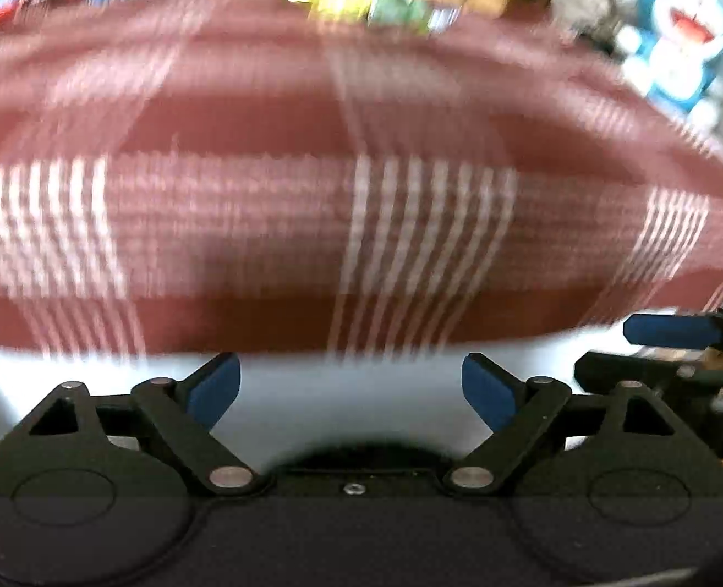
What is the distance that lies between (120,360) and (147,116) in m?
0.168

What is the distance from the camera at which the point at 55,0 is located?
1.301ft

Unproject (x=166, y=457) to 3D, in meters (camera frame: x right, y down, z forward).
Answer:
(-0.038, 0.033, 0.070)

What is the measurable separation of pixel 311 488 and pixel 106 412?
0.181 ft

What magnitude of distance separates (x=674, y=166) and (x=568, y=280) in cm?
15.6

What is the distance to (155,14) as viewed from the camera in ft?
1.121

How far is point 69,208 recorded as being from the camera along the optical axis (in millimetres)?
165

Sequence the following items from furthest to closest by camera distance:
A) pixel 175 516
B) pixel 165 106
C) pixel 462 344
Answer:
pixel 462 344
pixel 165 106
pixel 175 516

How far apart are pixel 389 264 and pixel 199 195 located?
107mm

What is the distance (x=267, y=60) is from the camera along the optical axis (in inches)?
10.09

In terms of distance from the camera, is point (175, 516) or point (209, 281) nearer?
point (175, 516)

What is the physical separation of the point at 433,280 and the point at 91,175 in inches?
7.70

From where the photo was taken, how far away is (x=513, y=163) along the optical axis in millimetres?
204

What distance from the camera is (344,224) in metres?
0.201

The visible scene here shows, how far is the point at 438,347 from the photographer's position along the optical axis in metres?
0.300

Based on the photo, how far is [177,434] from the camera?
0.072m

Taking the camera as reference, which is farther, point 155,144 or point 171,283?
point 171,283

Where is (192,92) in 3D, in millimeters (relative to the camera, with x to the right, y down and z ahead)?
(-102, -119, 210)

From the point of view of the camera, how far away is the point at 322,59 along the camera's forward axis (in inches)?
10.54

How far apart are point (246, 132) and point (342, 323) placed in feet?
0.426

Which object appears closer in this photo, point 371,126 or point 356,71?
point 371,126

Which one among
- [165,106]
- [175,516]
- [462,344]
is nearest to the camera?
[175,516]

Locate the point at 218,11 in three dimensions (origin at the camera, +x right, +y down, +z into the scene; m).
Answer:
(-0.157, -0.304, 0.351)
